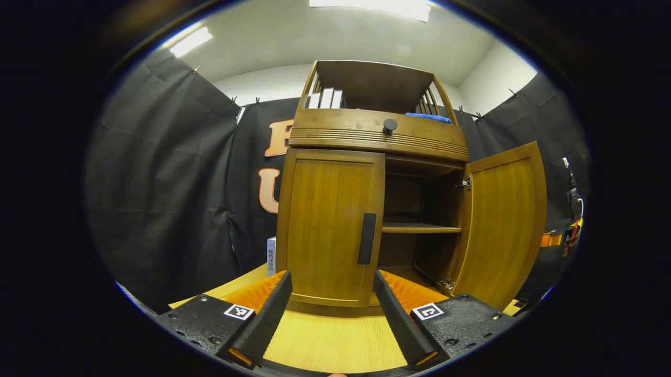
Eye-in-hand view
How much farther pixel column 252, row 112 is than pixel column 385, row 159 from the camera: 25.0 in.
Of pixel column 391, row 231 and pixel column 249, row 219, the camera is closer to pixel column 391, row 231.
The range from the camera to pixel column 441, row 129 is 16.4 in.
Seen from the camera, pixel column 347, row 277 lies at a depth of 15.2 in.
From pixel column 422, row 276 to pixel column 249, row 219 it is 42.2 in.
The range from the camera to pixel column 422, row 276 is 22.1 in.
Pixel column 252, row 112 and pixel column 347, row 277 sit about 53.7 in from each other.
